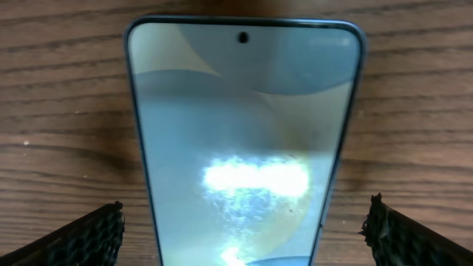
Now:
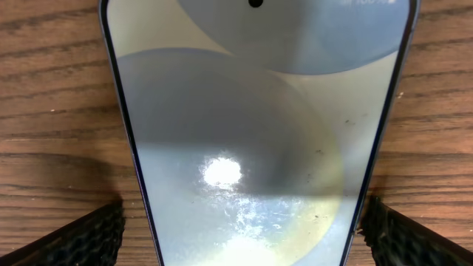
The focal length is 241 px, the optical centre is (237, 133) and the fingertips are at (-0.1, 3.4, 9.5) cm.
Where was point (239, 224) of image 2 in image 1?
[226, 214]
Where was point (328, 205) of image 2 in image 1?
[300, 201]
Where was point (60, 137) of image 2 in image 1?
[81, 134]
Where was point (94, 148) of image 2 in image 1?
[109, 144]
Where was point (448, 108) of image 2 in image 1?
[399, 126]
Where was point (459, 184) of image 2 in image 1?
[412, 189]
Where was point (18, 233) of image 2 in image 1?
[36, 215]
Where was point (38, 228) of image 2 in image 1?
[54, 211]
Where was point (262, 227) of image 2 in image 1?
[245, 218]
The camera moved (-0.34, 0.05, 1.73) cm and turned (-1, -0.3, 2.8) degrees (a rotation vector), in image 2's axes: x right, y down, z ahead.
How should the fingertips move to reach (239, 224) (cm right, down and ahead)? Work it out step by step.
In image 1: (226, 214)
Lens distortion: small
With the camera's turn undone = (226, 214) rotated by (1, 0.3, -2.8) degrees = (231, 210)
Parallax in y = 210 - 224 = -14 px
Pixels from centre = 210 - 133 = 77 px
Depth = (focal length * move down - pixels from centre * move ahead) / parallax = (241 * 0.05 - 77 * 1.73) / (-14) = (12.05 - 133.21) / (-14) = -121.16 / (-14) = 8.7 cm
Right of the camera = (x - centre x) * depth / focal length = (239 - 237) * 8.7 / 241 = 0.1 cm
Down from the camera = (y - centre y) * depth / focal length = (224 - 133) * 8.7 / 241 = 3.3 cm
Offset = (right, down, depth) - fingertips = (0.1, 3.3, 8.7) - (-0.1, 3.4, 9.5) = (0.2, -0.1, -0.8) cm
Between the fingers? yes
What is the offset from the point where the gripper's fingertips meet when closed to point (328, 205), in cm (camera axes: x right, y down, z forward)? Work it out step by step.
In image 1: (300, 201)
Lens distortion: small
With the camera's turn undone = (300, 201) rotated by (1, 0.3, -2.8) degrees = (304, 193)
Parallax in x = 304 - 328 = -24 px
Pixels from centre = 304 - 237 = 67 px
Depth = (focal length * move right - pixels from centre * move ahead) / parallax = (241 * (-0.34) - 67 * 1.73) / (-24) = (-81.94 - 115.91) / (-24) = -197.85 / (-24) = 8.2 cm
Right of the camera = (x - centre x) * depth / focal length = (328 - 237) * 8.2 / 241 = 3.1 cm
Down from the camera = (y - centre y) * depth / focal length = (205 - 133) * 8.2 / 241 = 2.4 cm
Offset = (right, down, depth) - fingertips = (3.1, 2.4, 8.2) - (-0.1, 3.4, 9.5) = (3.2, -1.0, -1.3) cm
Between the fingers? maybe
